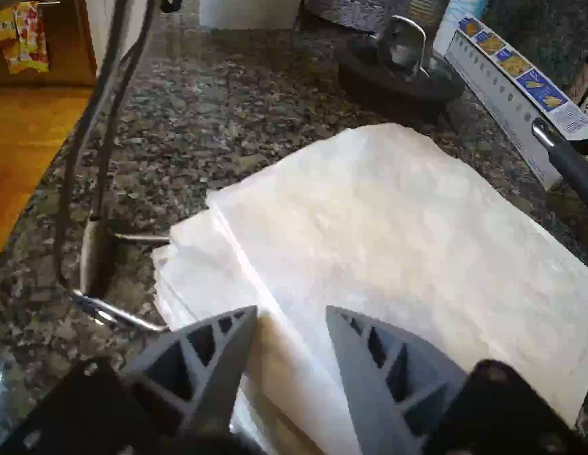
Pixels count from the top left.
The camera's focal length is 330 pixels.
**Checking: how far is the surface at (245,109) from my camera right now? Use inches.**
It's roughly 11.6 in from the lens.

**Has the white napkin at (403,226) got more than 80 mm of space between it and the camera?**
yep

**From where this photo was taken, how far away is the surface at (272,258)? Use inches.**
It's about 5.6 in away.

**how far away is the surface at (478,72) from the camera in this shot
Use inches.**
It's about 15.8 in away.

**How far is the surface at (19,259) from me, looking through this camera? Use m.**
0.162 m or so.

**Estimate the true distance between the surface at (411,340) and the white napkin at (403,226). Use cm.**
Close to 7.9 cm.

